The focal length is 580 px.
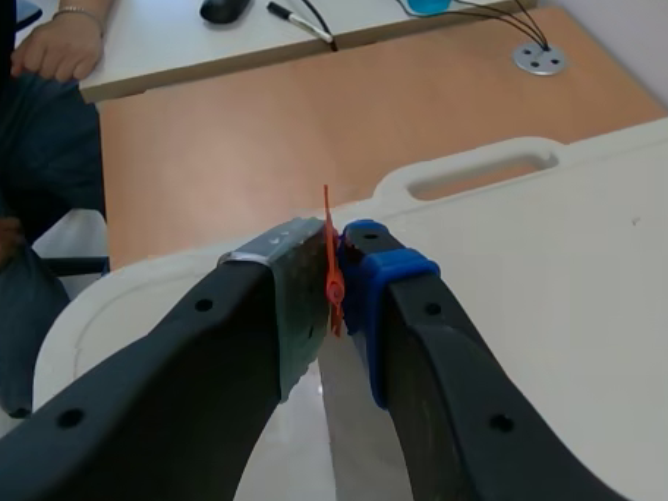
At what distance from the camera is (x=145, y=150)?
0.725 m

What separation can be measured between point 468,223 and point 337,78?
1.635ft

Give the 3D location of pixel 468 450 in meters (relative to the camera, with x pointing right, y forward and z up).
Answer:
(0.014, 0.061, -0.021)

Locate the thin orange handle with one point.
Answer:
(333, 271)

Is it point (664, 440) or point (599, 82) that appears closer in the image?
point (664, 440)

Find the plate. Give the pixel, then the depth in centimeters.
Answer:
(358, 459), 26.2 centimeters

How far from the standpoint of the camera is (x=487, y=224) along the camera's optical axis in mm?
331

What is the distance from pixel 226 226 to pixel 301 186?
0.095 metres

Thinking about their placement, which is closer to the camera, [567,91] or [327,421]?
[327,421]

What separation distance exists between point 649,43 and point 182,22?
2.136 feet

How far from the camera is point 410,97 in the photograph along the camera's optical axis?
0.740 meters

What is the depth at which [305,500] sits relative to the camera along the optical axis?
25.4 cm

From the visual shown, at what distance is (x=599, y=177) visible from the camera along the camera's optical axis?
0.346 metres

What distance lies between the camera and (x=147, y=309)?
31.7 cm

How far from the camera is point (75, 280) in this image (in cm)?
134.8

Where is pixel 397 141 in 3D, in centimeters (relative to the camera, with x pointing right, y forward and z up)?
(7.8, 69.4, 13.3)

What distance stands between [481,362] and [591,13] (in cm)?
86.4

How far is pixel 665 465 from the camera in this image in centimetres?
24.5

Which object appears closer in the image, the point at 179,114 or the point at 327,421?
the point at 327,421
